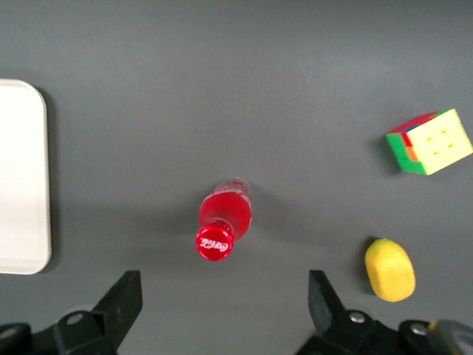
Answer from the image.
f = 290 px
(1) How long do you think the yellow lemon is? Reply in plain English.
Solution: Somewhere around 7.9cm.
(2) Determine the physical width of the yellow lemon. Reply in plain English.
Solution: Close to 5.4cm.
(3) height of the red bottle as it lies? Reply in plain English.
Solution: It stands 17.3cm high.
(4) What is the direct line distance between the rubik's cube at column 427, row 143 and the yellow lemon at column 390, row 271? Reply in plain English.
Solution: I'd say 16.0cm.
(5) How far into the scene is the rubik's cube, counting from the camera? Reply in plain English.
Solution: Looks like 32.6cm.
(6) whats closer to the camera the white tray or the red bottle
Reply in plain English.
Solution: Should be the red bottle.
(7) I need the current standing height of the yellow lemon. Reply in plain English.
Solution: I'd say 5.1cm.
